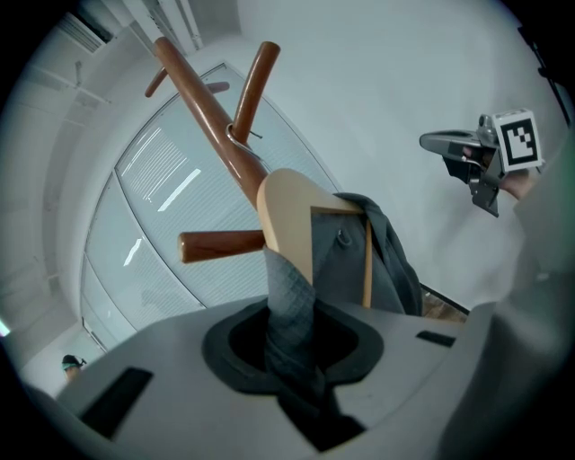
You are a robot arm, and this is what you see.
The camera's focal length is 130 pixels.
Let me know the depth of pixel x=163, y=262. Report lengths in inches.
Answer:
Approximately 24 inches
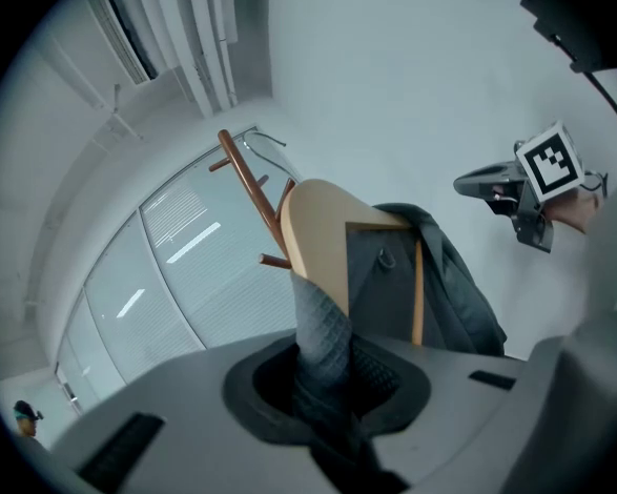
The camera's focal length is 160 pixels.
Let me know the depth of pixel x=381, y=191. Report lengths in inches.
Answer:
Approximately 30 inches
